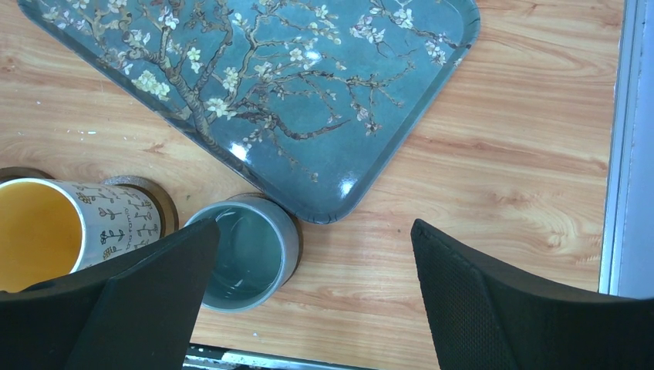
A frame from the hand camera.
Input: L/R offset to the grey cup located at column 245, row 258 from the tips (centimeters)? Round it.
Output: About 8 centimeters to the left.
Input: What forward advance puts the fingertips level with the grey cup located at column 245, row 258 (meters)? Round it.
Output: It's 0.08 meters.
